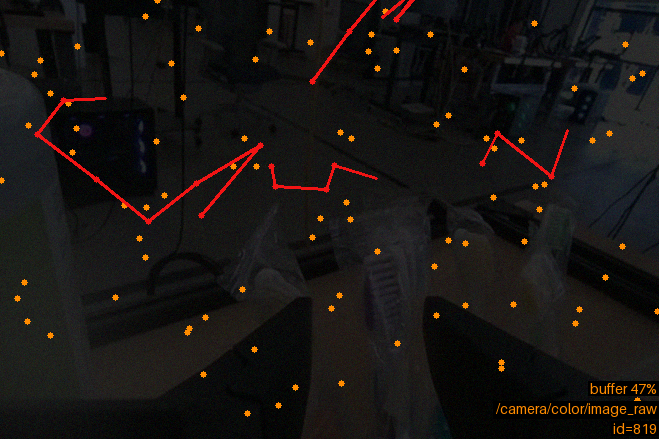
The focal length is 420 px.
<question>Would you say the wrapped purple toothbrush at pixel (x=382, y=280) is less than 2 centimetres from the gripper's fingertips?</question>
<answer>No</answer>
